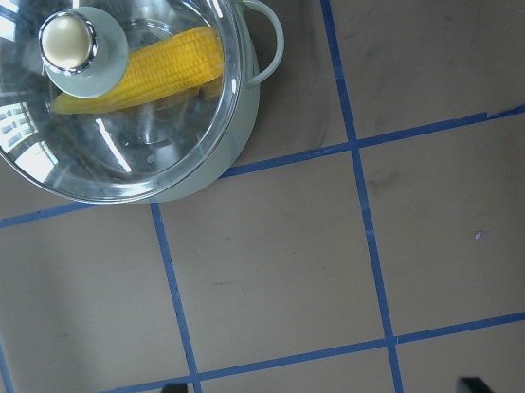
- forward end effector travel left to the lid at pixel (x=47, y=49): 17 cm
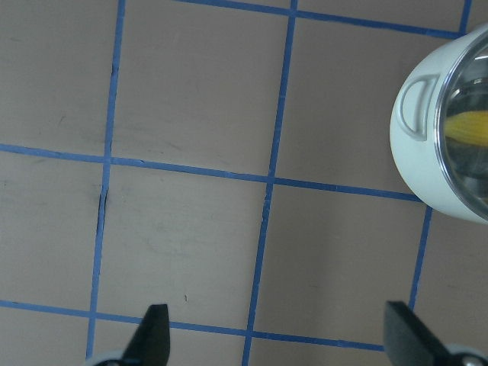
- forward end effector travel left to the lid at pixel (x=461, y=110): 30 cm
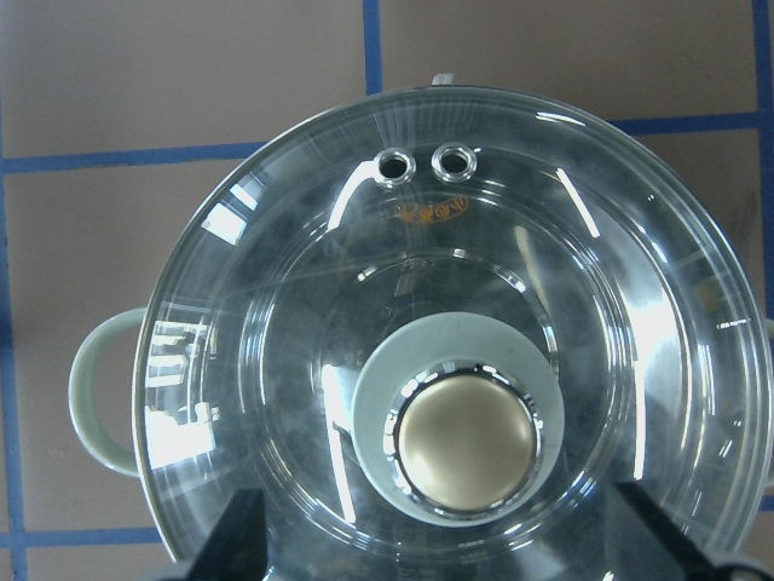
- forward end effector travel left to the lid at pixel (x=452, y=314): 2 cm
